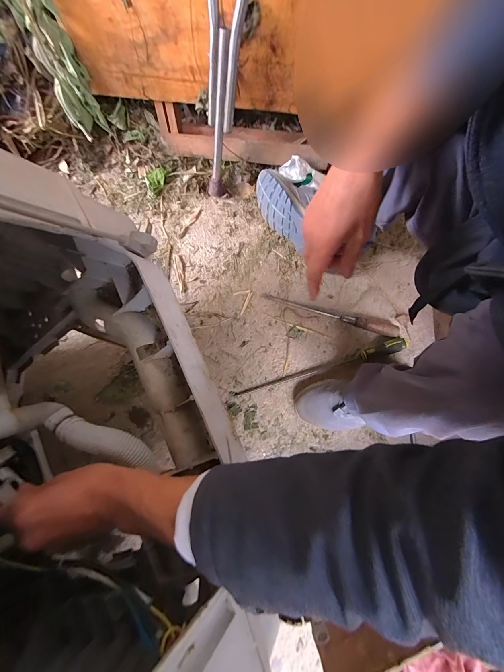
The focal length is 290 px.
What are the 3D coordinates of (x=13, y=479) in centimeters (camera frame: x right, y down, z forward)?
(-27.9, 16.8, 33.4)

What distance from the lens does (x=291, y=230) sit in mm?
648

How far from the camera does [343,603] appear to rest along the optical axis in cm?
16.4

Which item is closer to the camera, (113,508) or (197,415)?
(113,508)

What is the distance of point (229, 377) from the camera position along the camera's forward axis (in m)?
0.640

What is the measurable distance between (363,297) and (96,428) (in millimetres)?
590

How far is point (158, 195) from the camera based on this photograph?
706mm

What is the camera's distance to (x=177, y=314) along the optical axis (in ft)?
1.200

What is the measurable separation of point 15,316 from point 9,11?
21.13 inches

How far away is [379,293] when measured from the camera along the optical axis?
26.34 inches

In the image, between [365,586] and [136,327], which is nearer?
[365,586]

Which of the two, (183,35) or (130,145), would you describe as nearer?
(183,35)

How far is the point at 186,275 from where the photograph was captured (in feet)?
2.233

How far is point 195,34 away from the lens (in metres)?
0.497

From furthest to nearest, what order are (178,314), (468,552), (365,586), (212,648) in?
(178,314) → (212,648) → (365,586) → (468,552)

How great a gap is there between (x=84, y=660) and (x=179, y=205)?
2.784 feet

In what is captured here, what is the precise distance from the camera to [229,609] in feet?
0.761

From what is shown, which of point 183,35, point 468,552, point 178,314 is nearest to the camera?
point 468,552

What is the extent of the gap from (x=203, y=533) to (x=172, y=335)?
0.203 meters

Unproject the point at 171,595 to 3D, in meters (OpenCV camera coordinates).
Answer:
(-0.107, 0.344, 0.378)

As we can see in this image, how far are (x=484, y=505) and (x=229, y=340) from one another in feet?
1.810

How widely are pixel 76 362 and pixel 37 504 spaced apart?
0.435 metres

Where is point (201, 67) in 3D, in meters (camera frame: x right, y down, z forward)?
(-0.096, -0.505, 0.538)
